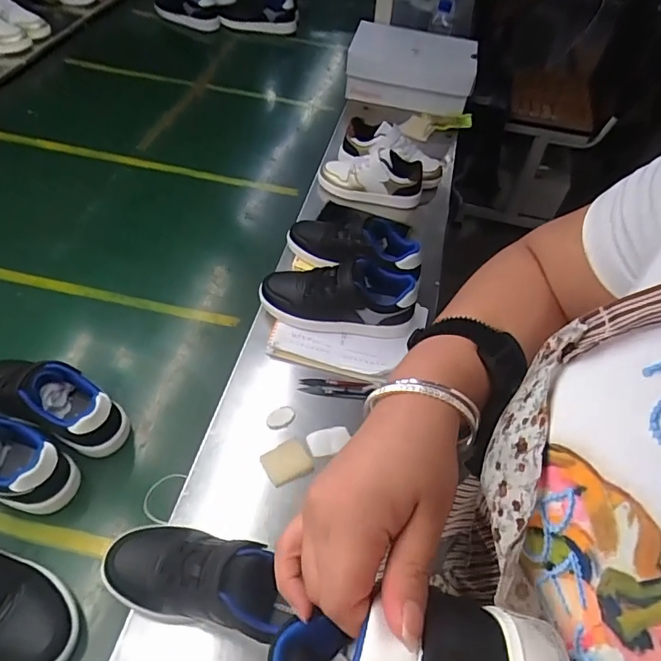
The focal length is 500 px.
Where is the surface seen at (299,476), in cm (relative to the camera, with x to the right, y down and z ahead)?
(-3.7, 17.7, 60.9)

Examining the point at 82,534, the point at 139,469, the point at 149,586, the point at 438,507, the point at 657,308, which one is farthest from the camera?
the point at 139,469

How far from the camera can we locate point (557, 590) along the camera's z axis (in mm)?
187

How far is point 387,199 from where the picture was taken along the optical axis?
928mm

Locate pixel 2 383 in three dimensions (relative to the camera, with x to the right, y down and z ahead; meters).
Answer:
(-0.407, 0.066, 0.624)

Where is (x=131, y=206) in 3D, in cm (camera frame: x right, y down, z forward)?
(-45.7, -28.5, 115.2)

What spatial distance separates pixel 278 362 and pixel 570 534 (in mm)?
548

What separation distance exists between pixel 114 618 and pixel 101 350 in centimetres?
37.0

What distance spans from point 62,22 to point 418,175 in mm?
1154

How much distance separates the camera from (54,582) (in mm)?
530

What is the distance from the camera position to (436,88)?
112.7cm

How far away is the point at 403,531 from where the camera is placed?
21.9 centimetres

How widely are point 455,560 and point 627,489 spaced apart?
0.139 m

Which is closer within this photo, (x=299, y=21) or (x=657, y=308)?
(x=657, y=308)

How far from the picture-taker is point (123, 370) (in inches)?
28.11

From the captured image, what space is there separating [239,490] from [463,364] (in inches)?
15.42

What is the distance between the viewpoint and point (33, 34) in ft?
4.003

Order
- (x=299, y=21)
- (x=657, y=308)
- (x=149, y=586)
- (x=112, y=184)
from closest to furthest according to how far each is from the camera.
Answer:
(x=657, y=308) → (x=149, y=586) → (x=112, y=184) → (x=299, y=21)

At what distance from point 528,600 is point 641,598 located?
0.065 m

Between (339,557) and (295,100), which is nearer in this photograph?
(339,557)

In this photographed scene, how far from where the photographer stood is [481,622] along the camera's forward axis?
21.6cm

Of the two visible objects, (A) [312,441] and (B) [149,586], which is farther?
(A) [312,441]

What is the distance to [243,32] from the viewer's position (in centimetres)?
140.2
